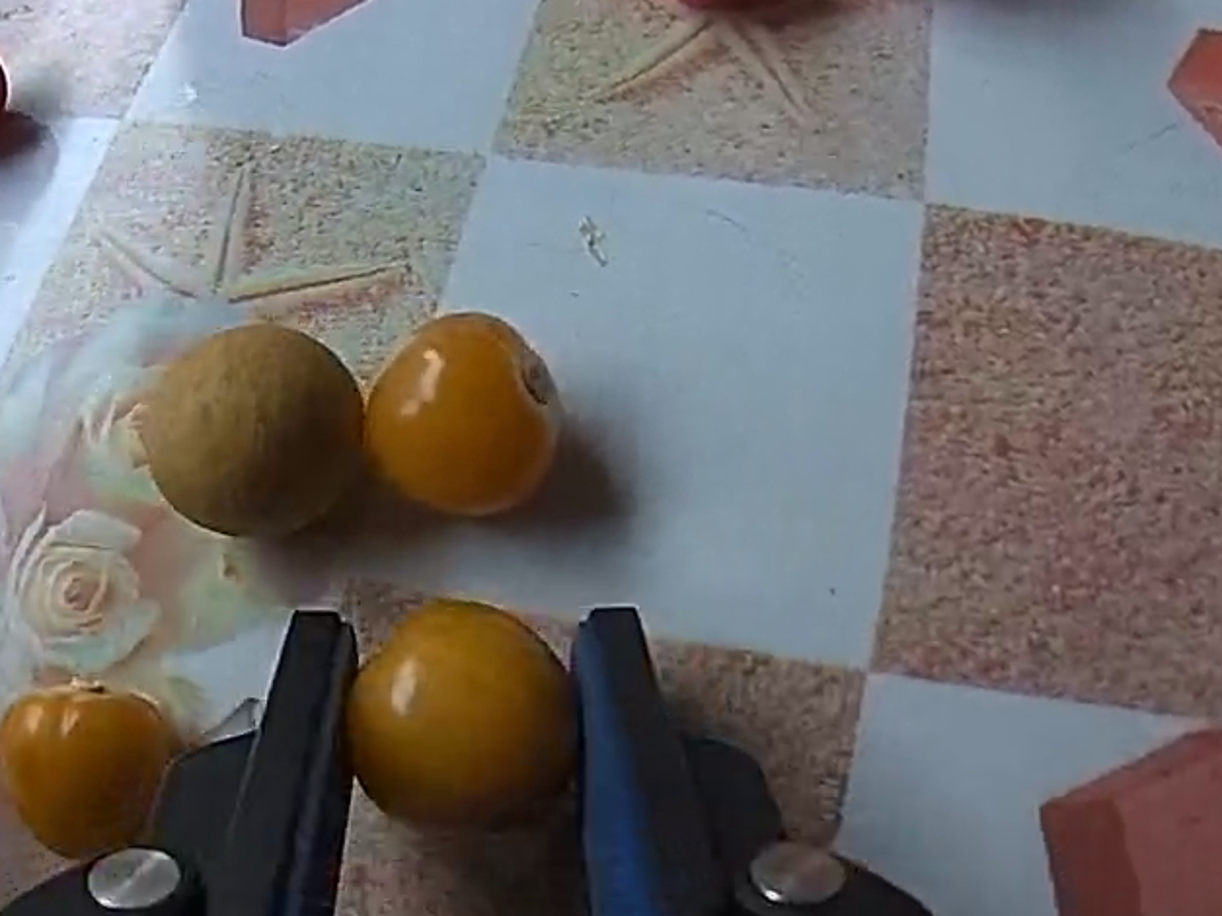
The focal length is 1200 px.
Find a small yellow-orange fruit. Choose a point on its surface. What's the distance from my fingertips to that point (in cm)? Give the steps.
Where the fingertips would meet: pixel (466, 683), depth ≈ 12.9 cm
Small yellow-orange fruit: pixel (462, 712), depth ≈ 10.5 cm
Forward = object depth - fingertip depth = 10.5 - 12.9 = -2.4 cm
Right of the fingertips ≈ -0.1 cm
Down from the fingertips ≈ -0.4 cm
Total distance = √(forward² + right² + down²) = √((-2.4)² + (-0.1)² + (-0.4)²) = 2.4 cm
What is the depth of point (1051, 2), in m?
0.17
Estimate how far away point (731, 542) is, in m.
0.14
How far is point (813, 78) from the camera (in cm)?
16.9
